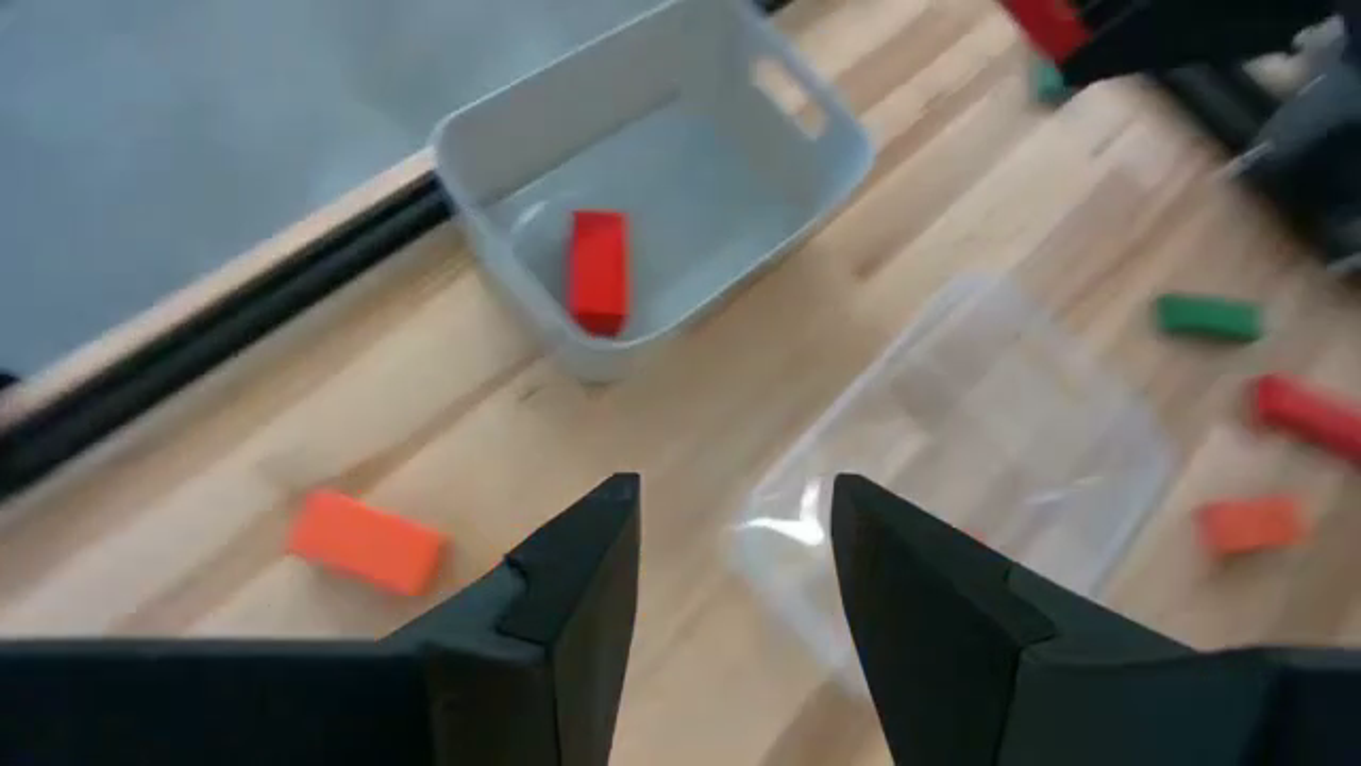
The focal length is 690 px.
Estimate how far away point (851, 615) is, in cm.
9.7
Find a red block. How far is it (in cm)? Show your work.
Position in the image: (598, 258)
Edge pixels: (568, 273), (626, 273)
Size in pixels = 626 - 568 = 58 px
True size ≈ 3.0 cm
Distance from the camera = focal length * true size / size in pixels = 690 * 3.0 / 58 = 35.7 cm
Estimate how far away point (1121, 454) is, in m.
0.43
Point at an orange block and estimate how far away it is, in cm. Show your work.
Position in the image: (362, 541)
Edge pixels: (300, 517), (435, 569)
Size in pixels = sqrt((435 - 300)^2 + (569 - 517)^2) = 145 px
True size ≈ 6.2 cm
Distance from the camera = focal length * true size / size in pixels = 690 * 6.2 / 145 = 29.5 cm
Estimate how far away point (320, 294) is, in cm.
35.5
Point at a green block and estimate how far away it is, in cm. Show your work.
Position in the image: (1213, 318)
Edge pixels: (1154, 311), (1262, 323)
Size in pixels = sqrt((1262 - 1154)^2 + (323 - 311)^2) = 109 px
True size ≈ 7.7 cm
Distance from the camera = focal length * true size / size in pixels = 690 * 7.7 / 109 = 48.7 cm
